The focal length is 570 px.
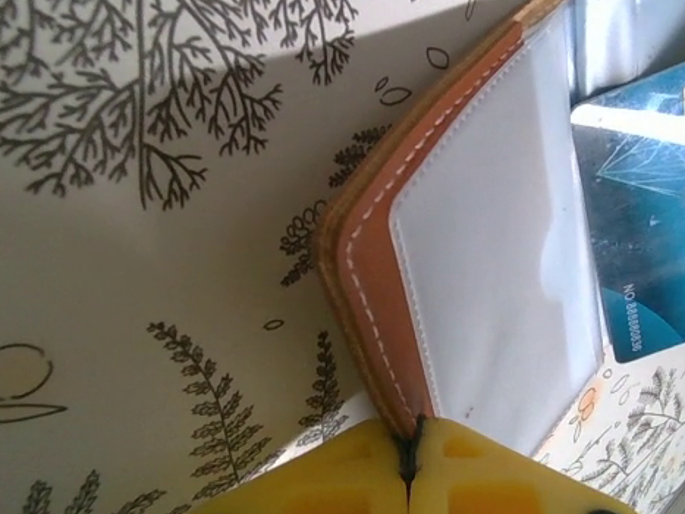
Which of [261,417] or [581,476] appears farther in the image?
[581,476]

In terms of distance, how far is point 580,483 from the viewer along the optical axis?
6.8cm

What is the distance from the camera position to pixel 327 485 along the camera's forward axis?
7.2 centimetres

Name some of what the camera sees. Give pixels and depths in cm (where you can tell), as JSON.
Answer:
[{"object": "clear pocket", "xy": [508, 328]}, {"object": "card holder", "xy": [487, 254], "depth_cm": 9.9}]

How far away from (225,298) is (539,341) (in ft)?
0.245

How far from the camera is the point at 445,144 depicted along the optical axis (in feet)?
0.272

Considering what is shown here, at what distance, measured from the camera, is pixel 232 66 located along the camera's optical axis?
0.231ft

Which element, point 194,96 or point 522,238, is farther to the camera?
point 522,238

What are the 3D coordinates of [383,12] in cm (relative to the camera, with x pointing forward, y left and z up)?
(8.1, -0.6, 3.5)

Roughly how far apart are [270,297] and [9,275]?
3.4 centimetres

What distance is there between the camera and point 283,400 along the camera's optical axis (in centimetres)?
9.5

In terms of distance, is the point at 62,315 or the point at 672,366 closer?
the point at 62,315

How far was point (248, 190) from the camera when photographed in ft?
0.255

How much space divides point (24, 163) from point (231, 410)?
1.80 inches

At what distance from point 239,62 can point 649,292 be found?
4.53 inches

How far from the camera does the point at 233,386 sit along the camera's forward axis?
0.088 m

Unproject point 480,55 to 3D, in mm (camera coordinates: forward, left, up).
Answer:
(90, -22, 33)

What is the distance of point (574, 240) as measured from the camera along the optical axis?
121mm
